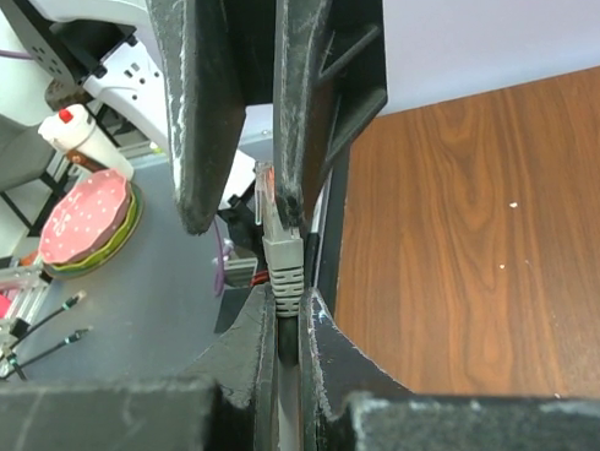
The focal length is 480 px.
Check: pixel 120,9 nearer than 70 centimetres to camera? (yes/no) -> Yes.
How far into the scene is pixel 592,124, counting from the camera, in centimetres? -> Roughly 60.9 centimetres.
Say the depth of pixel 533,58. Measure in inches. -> Roughly 27.7 inches.
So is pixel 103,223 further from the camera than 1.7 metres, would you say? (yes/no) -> No.
